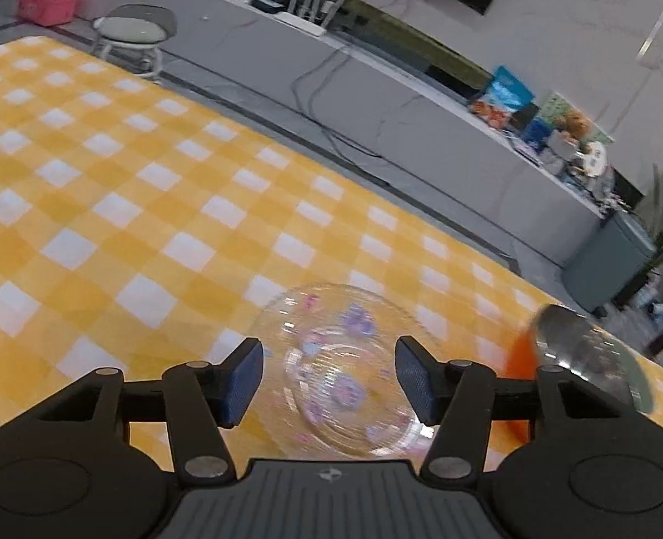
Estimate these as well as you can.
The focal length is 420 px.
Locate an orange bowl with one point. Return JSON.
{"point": [577, 360]}
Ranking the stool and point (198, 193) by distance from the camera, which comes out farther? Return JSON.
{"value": "stool"}
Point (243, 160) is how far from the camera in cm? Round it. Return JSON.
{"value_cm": 37}
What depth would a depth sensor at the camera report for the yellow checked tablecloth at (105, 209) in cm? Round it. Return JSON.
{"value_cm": 25}
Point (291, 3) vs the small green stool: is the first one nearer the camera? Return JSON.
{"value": null}
